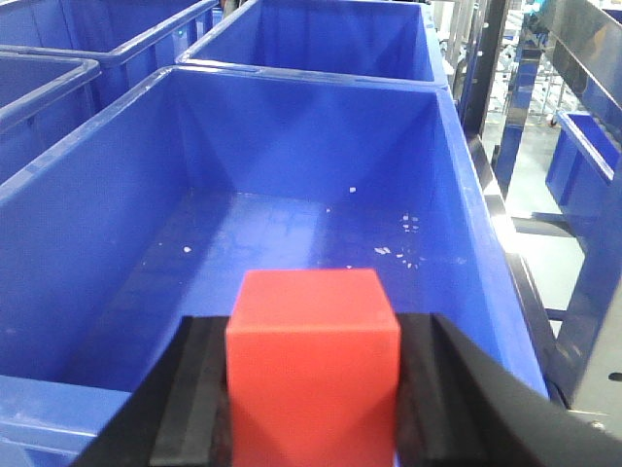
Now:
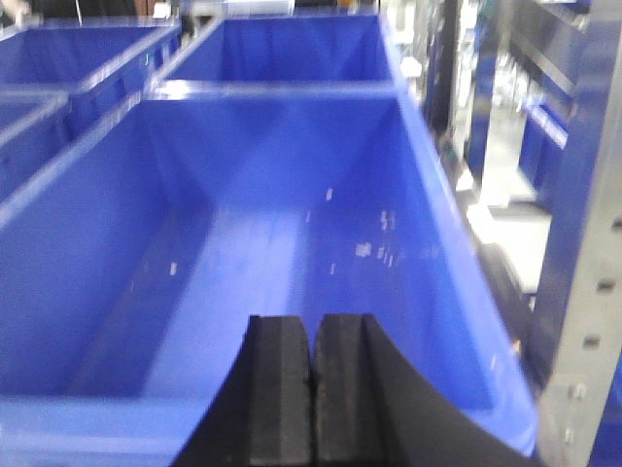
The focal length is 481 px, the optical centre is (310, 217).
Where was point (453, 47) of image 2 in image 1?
[495, 47]
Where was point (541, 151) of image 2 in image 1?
[573, 165]
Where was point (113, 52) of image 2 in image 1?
[146, 20]
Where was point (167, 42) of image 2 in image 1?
[202, 13]
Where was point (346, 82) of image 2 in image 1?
[380, 74]
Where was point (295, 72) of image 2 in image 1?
[329, 59]
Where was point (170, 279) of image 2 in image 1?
[183, 261]
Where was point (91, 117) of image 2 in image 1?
[119, 85]
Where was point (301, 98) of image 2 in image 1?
[335, 86]
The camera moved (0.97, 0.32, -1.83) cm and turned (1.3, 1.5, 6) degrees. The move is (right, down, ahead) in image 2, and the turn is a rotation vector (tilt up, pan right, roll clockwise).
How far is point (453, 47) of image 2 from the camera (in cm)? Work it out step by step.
Match in image 1: (495, 47)
Lens distortion: small
Without the rotation = (495, 47) rotated by (-1.3, -1.5, -6) degrees = (461, 43)
Parallax in x = 461 − 453 = 8 px, too small to triangulate
Depth ≈ 87.7 cm
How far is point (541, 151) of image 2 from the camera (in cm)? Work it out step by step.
Match in image 1: (573, 165)
Lens distortion: small
Without the rotation = (573, 165) rotated by (-1.3, -1.5, -6) degrees = (550, 151)
Parallax in x = 550 − 541 = 9 px, too small to triangulate
Depth ≈ 93.3 cm
